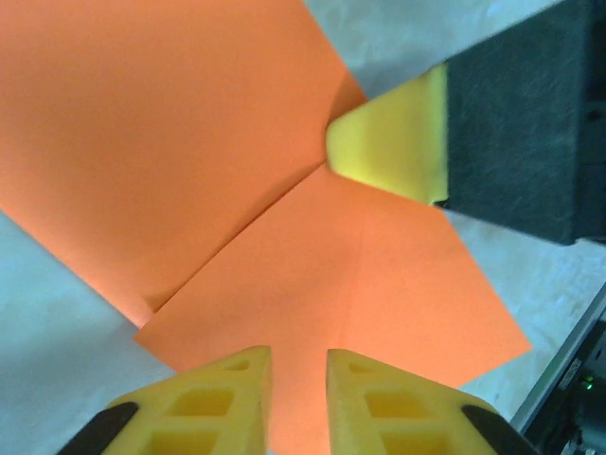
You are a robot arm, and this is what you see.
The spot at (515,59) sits 8.1 cm from the camera.
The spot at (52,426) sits 10.1 cm from the camera.
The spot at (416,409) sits 7.1 cm from the camera.
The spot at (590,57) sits 7.6 cm from the camera.
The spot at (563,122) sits 7.9 cm from the camera.
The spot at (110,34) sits 10.3 cm from the camera.
